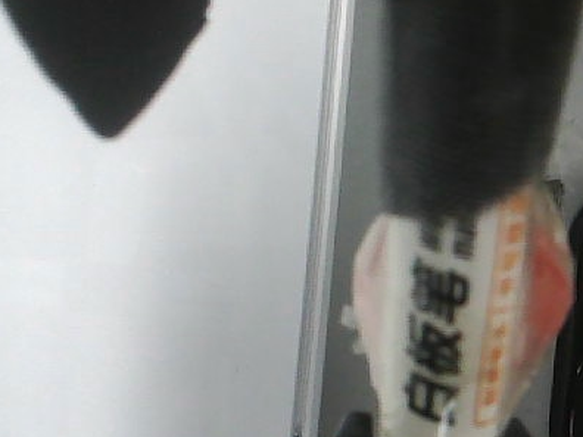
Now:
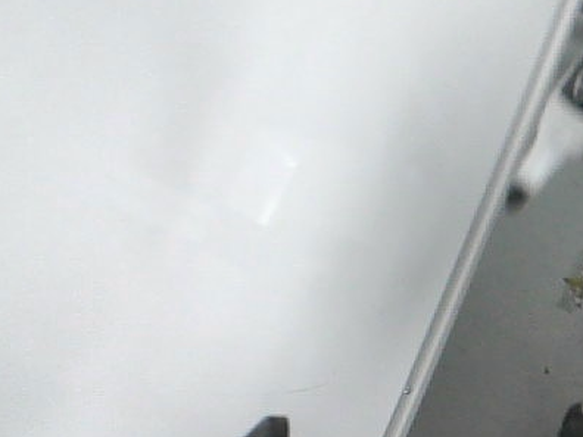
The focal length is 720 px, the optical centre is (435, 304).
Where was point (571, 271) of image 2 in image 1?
hidden
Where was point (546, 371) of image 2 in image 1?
hidden
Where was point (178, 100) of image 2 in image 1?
out of view
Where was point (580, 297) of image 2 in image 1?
hidden
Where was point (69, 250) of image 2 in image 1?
out of view
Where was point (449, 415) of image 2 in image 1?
hidden
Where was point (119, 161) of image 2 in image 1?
out of view
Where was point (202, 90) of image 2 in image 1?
out of view
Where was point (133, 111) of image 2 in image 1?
out of view
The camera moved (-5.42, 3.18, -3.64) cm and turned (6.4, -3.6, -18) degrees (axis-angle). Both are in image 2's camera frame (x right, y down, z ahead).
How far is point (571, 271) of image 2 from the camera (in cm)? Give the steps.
In image 1: hidden, so can't triangulate
Depth by eye ≈ 112.3 cm
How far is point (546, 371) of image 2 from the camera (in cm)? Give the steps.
In image 1: hidden, so can't triangulate
Depth by eye ≈ 109.7 cm
